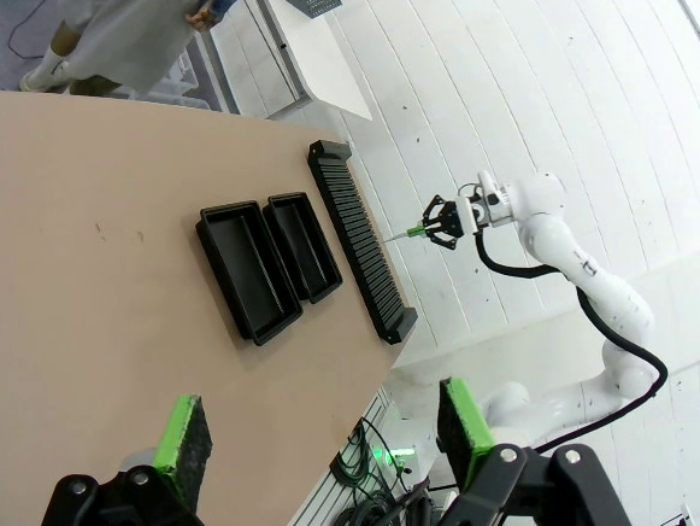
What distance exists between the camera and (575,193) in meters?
1.863

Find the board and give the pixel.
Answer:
(362, 243)

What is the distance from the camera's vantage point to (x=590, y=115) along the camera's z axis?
1.765 m

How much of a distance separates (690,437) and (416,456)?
6.541 feet

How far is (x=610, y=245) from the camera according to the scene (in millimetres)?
1834

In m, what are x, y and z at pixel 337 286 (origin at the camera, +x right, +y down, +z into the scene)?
(-0.022, 0.043, 0.796)

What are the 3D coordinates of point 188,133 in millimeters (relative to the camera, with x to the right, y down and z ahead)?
(-238, -192, 594)

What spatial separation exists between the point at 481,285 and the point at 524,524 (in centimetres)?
160.9

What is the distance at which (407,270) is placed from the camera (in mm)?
2197

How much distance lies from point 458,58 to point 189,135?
1.768 metres

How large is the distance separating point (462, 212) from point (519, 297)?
130.3cm

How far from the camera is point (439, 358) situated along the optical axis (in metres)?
2.137

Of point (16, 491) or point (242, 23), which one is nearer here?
point (16, 491)

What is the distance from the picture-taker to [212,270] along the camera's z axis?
1.806 feet

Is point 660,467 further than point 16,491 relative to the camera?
Yes

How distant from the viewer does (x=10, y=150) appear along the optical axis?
322 millimetres

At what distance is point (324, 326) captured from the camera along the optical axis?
760 millimetres

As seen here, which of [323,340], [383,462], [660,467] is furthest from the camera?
[660,467]
